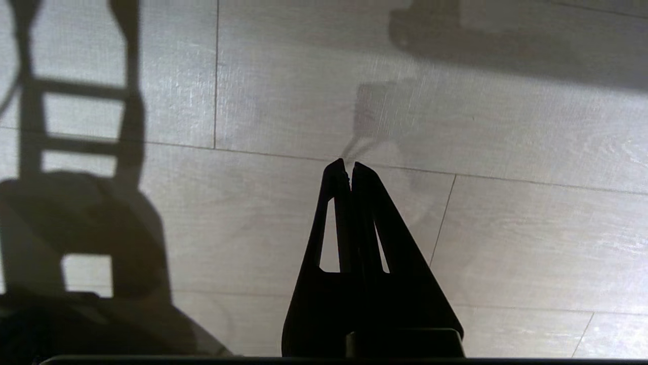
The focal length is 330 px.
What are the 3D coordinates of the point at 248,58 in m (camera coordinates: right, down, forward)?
(-0.076, -0.124, 0.320)

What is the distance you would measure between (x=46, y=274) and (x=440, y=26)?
53.1cm

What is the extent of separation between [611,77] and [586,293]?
11.83 inches

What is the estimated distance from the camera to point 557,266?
437 millimetres

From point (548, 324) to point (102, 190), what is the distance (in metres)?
0.621

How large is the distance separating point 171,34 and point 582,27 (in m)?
0.409

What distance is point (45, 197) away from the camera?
14.16 inches

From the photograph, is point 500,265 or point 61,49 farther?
point 500,265

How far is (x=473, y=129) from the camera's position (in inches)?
14.15

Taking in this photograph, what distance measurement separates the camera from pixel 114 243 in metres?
0.385

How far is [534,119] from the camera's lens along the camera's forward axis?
36.0 cm

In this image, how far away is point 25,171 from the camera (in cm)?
34.8

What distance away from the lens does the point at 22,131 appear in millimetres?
333

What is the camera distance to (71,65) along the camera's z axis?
31.3 cm

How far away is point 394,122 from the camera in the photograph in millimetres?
352

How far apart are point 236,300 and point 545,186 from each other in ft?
1.354

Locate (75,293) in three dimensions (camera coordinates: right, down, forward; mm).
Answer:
(-315, 137, 405)

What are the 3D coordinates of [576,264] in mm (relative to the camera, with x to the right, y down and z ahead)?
(342, 109, 439)

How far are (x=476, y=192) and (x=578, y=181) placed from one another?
0.129 meters

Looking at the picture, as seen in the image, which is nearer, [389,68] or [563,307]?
[389,68]
